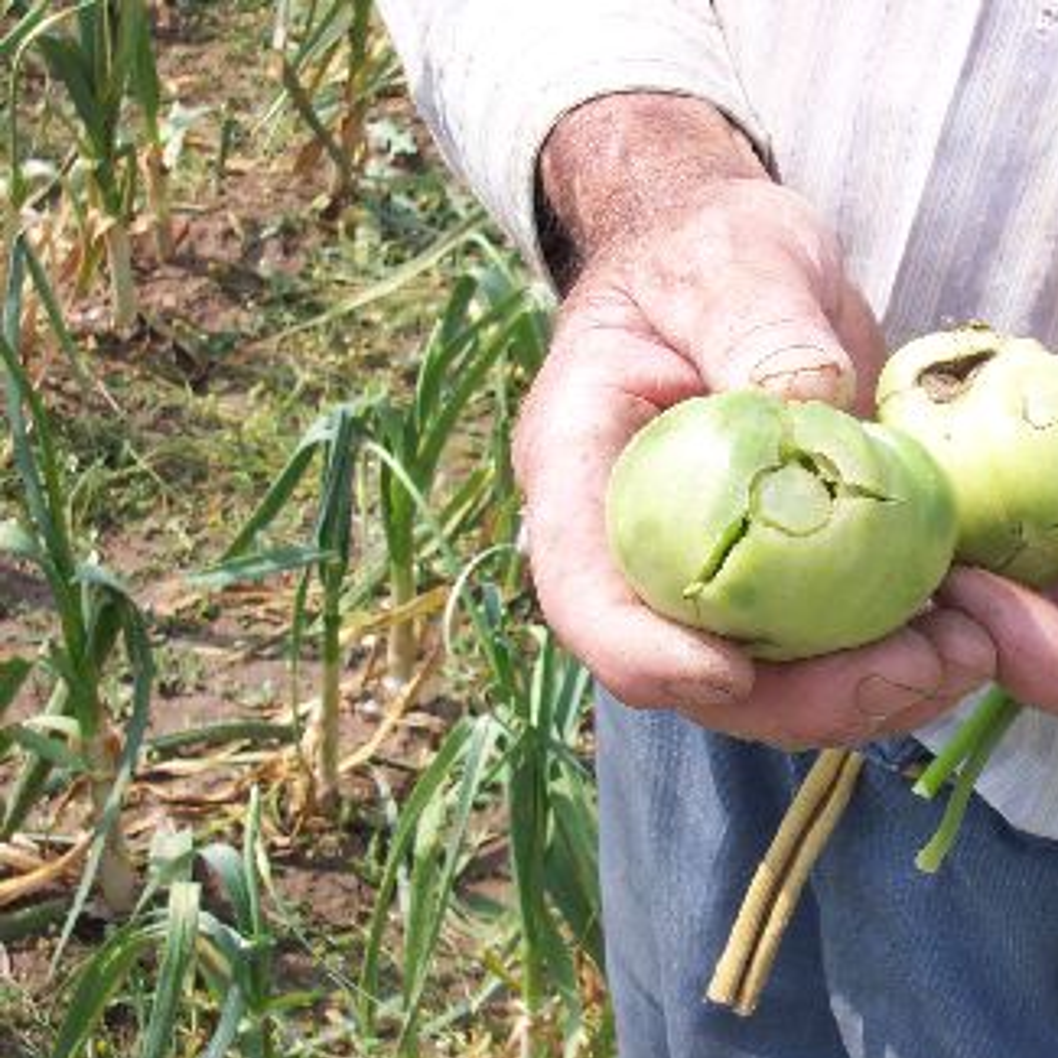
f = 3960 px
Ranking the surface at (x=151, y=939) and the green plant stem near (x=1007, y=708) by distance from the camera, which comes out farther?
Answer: the surface at (x=151, y=939)
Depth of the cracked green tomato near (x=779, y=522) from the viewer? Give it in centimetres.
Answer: around 94.3cm
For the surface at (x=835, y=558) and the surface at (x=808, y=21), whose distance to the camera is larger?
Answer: the surface at (x=808, y=21)
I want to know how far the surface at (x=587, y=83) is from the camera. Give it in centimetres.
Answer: around 112.7cm
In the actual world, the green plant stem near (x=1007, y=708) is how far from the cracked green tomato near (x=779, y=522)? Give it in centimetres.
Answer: around 11.3cm
